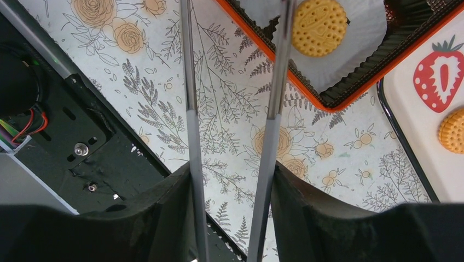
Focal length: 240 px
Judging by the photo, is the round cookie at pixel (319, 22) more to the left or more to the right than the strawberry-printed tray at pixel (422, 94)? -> left
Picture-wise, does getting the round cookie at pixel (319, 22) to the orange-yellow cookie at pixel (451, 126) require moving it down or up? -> down
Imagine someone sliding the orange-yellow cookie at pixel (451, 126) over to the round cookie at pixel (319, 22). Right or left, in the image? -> left
